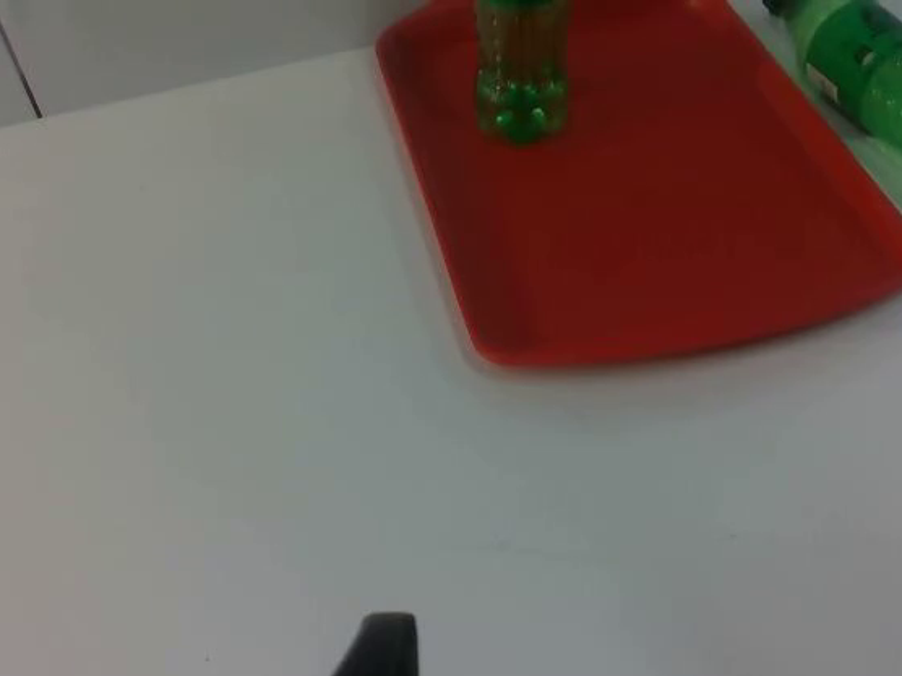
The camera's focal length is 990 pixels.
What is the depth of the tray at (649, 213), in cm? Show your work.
Real size ≈ 25.9 cm
Edges: (429, 215), (815, 110)
Apparent size = √((815 − 429)² + (215 − 110)²) = 400 px
Depth = focal length × real size ÷ apparent size = 990 × 25.9 ÷ 400 = 64.1 cm
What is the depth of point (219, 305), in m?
0.576
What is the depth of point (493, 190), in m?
0.625
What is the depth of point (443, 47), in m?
0.732
